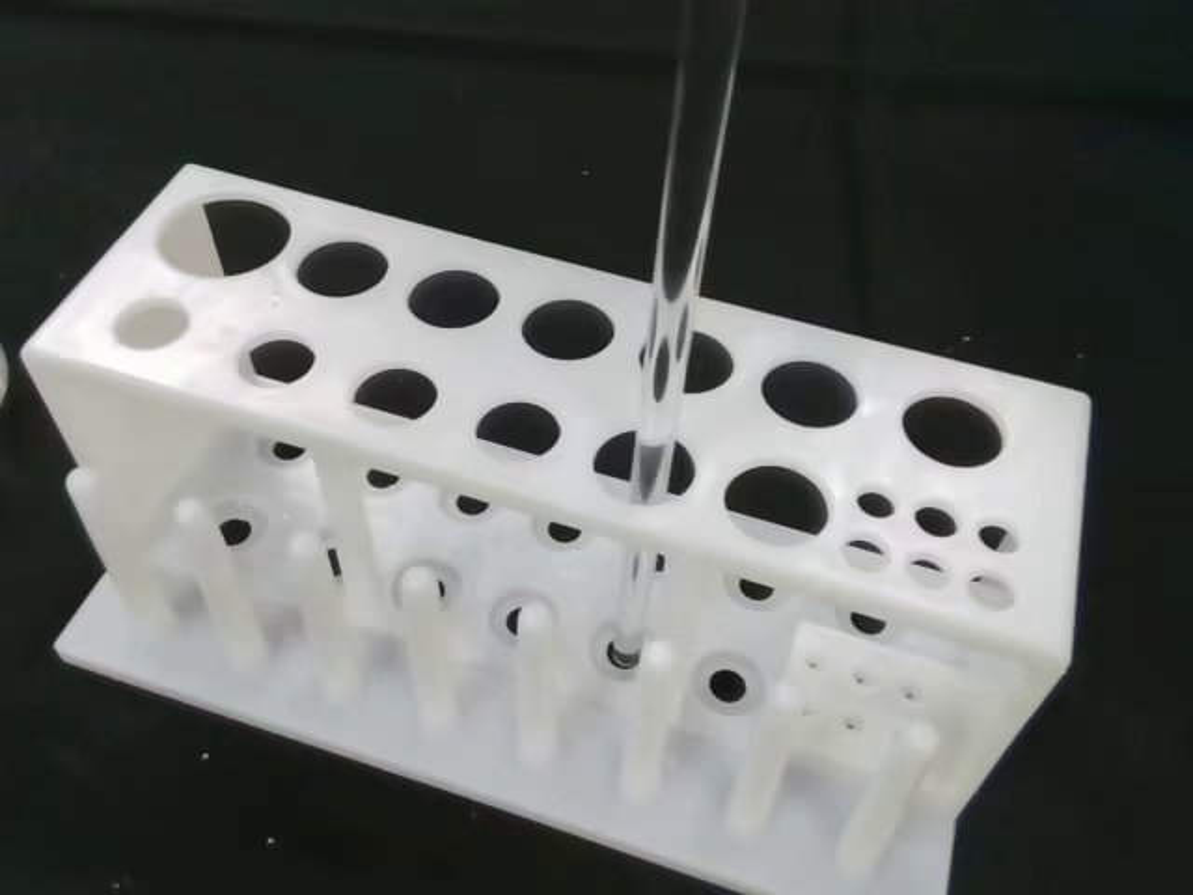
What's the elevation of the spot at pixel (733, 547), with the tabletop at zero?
around 3.5 in
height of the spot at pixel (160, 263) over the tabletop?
around 3.4 in
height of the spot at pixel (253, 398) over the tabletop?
around 3.5 in
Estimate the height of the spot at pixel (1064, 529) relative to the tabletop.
around 3.5 in
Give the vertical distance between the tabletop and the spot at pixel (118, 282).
around 3.4 in
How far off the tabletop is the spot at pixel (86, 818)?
around 0.0 in
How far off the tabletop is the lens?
around 10.8 in
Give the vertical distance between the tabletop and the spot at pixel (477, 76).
around 0.0 in
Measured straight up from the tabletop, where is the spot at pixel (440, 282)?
around 3.3 in
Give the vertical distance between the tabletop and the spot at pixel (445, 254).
around 3.4 in
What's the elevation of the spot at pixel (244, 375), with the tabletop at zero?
around 3.4 in
